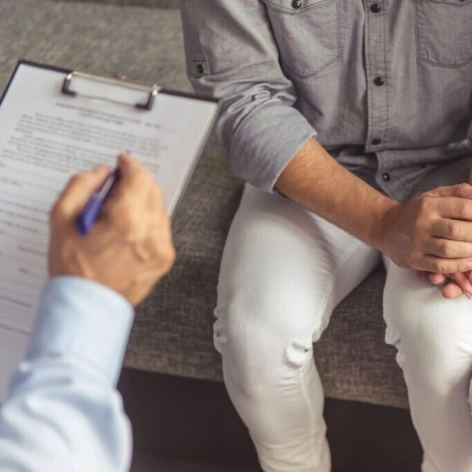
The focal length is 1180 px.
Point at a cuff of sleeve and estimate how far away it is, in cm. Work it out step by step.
Location: (83, 325)
Edge pixels: (40, 304), (126, 347)
Size in pixels = sqrt((126 - 40)^2 + (347 - 304)^2) = 96 px
Actual size: about 8.4 cm
Depth = focal length * actual size / size in pixels = 1180 * 8.4 / 96 = 103.2 cm
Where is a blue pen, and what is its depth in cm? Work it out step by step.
Location: (97, 204)
Edge pixels: (79, 233), (118, 168)
Size in pixels = sqrt((118 - 79)^2 + (233 - 168)^2) = 76 px
Actual size: about 6.6 cm
Depth = focal length * actual size / size in pixels = 1180 * 6.6 / 76 = 102.5 cm
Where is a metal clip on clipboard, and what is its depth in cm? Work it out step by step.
Location: (111, 81)
Edge pixels: (63, 80), (157, 95)
Size in pixels = sqrt((157 - 63)^2 + (95 - 80)^2) = 95 px
Actual size: about 10.8 cm
Depth = focal length * actual size / size in pixels = 1180 * 10.8 / 95 = 134.1 cm
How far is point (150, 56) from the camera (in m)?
1.976
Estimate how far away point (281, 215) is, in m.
1.505
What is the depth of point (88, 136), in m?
1.332
